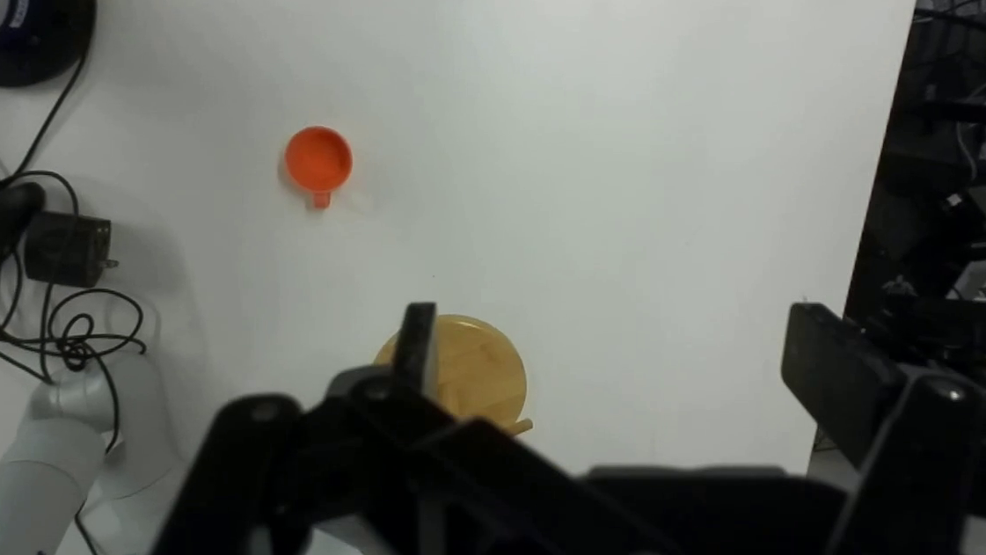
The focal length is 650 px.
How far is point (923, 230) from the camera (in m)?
1.28
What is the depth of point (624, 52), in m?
0.59
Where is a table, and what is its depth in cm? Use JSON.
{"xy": [623, 143], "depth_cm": 61.2}
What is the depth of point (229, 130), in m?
0.59
